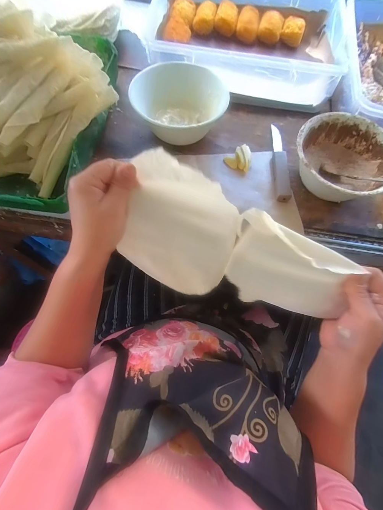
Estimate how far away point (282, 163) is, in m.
0.391
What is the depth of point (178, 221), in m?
0.266
